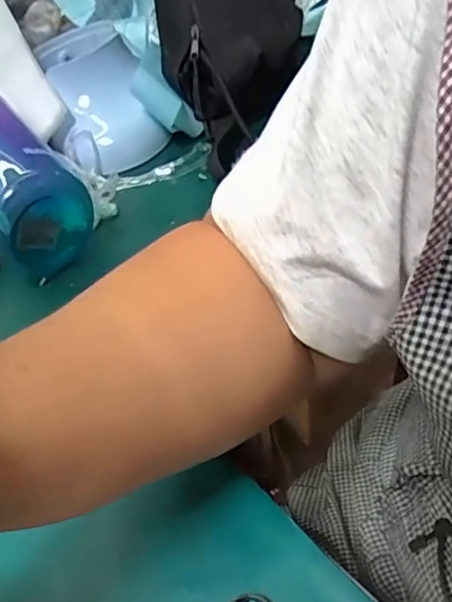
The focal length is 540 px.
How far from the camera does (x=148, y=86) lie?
0.54 m

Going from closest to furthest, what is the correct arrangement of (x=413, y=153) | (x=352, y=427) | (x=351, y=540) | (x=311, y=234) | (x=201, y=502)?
(x=413, y=153) → (x=311, y=234) → (x=201, y=502) → (x=351, y=540) → (x=352, y=427)

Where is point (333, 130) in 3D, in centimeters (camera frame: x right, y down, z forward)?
(4.1, -6.0, 23.9)

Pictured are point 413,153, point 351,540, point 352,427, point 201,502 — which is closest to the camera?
point 413,153

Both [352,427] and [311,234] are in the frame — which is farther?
[352,427]

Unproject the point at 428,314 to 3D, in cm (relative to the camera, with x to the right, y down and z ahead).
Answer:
(8.4, 1.0, 23.4)

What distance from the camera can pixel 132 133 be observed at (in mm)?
559

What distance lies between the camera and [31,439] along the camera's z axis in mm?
174

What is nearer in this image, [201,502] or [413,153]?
[413,153]

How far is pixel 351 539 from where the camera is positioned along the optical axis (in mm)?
407

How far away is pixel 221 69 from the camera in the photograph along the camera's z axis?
0.52 meters

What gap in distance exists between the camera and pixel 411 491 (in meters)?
0.33

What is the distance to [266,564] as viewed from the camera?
0.26 meters

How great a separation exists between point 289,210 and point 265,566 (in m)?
0.18

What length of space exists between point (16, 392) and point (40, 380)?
0.034ft

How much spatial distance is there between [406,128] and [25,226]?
0.973 ft

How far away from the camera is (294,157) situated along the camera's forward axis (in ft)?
0.79

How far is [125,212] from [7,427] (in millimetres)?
367

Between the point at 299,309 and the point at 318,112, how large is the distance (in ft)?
0.25

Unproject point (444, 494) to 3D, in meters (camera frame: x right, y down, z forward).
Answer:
(0.126, 0.113, 0.296)

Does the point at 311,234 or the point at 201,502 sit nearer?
the point at 311,234

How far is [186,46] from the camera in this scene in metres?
0.54
